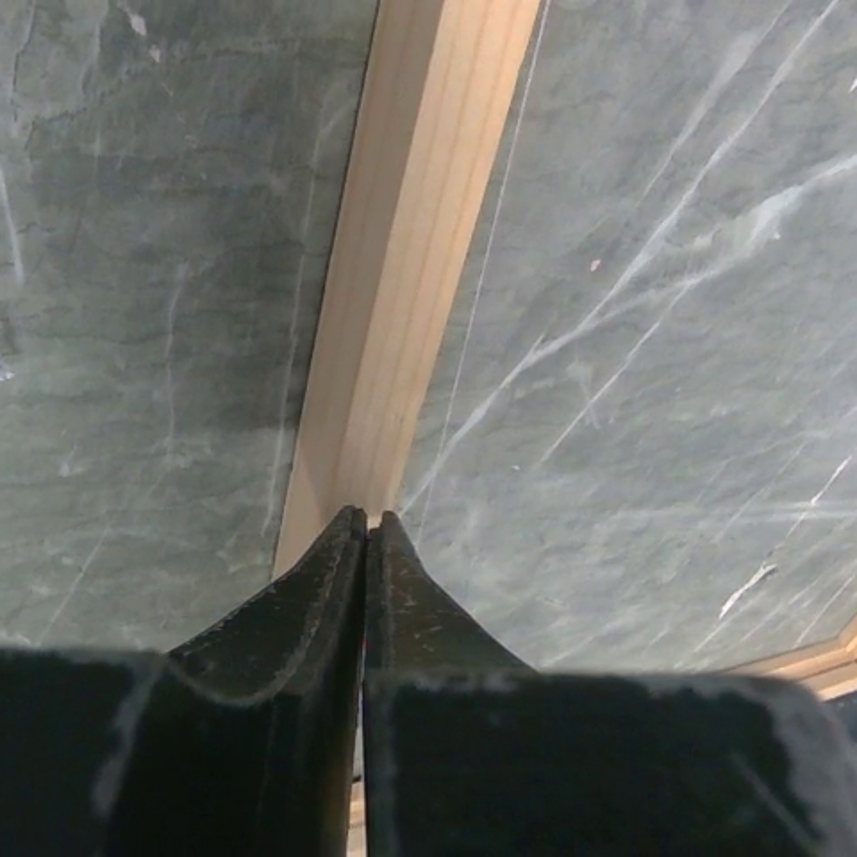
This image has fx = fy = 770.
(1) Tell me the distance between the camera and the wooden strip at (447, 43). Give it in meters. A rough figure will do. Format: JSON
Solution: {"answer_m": 0.11}
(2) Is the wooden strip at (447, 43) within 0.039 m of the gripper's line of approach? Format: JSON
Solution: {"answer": false}
